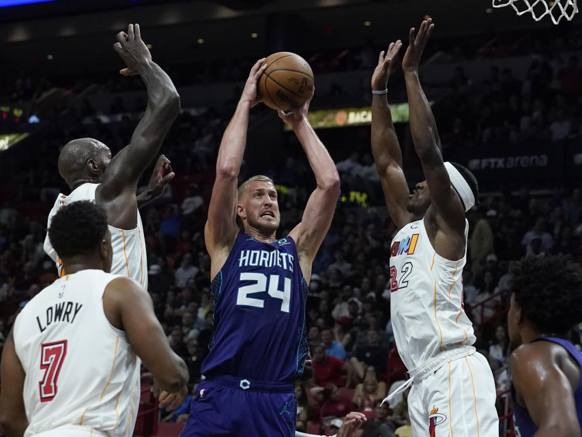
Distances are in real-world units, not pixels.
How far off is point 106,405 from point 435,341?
7.17 ft

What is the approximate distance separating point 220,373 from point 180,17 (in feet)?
61.2

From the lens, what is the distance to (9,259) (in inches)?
682

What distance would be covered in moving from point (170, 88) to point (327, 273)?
30.2 ft

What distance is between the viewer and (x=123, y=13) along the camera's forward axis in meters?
22.5

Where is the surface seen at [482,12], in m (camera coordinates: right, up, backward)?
(4.61, 4.96, -20.45)

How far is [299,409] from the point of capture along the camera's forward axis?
32.4ft

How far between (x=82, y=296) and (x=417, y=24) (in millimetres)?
18880

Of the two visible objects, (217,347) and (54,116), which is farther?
(54,116)

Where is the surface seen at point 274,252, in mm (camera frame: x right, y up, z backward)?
(-87, -179, -4493)

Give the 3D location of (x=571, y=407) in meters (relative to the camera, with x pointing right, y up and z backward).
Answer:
(0.94, -0.63, -2.83)

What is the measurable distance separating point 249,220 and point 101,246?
4.13 ft

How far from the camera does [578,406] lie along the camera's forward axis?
293cm

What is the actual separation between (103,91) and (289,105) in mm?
20216

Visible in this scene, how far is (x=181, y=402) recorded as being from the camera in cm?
370

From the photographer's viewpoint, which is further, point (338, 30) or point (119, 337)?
point (338, 30)

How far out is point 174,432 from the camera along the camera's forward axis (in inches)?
400

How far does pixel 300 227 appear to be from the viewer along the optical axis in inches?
187

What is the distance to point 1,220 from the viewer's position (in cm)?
1916

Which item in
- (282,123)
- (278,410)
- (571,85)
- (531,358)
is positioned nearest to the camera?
(531,358)

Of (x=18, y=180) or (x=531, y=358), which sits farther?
(x=18, y=180)

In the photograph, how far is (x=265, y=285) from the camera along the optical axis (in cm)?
436

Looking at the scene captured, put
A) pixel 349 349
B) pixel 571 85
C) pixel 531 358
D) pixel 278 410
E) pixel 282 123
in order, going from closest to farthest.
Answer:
pixel 531 358 → pixel 278 410 → pixel 349 349 → pixel 571 85 → pixel 282 123
